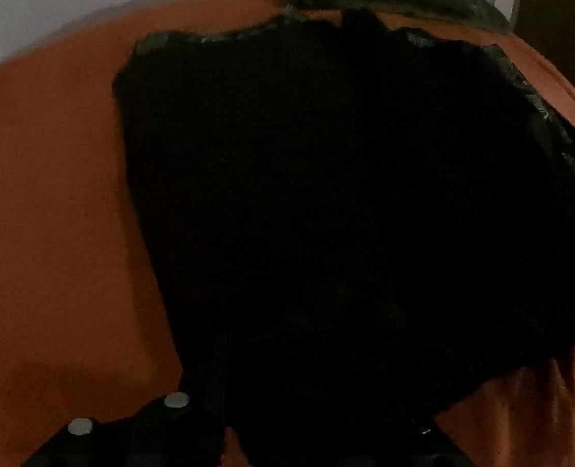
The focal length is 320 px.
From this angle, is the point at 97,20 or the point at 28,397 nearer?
the point at 28,397

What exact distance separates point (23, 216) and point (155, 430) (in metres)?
0.241

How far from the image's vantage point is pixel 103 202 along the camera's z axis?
0.658 ft

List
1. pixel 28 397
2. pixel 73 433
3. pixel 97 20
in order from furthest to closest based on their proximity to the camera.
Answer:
pixel 97 20 → pixel 28 397 → pixel 73 433

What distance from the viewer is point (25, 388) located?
4.83 inches

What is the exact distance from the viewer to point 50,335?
0.470ft

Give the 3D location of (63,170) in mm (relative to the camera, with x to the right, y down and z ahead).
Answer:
(-194, -60, 223)

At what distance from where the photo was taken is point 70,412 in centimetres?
12.1

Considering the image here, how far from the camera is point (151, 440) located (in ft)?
0.186

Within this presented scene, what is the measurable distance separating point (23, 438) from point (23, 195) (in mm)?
208

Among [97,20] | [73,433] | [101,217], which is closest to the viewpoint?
[73,433]

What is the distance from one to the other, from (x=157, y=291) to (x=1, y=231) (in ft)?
0.581

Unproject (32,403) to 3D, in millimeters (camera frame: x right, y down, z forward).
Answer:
(-146, 99, 118)

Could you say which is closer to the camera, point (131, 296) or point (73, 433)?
point (73, 433)

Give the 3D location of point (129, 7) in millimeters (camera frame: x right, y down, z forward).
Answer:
(-387, -613, 601)

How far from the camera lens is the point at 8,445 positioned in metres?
0.099

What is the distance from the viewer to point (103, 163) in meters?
0.224

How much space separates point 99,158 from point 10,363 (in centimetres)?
17.8

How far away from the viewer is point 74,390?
0.127 metres

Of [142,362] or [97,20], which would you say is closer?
[142,362]

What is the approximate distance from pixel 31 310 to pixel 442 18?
0.680 meters

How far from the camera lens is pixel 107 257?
17.5 cm

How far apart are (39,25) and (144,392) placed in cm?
97.5
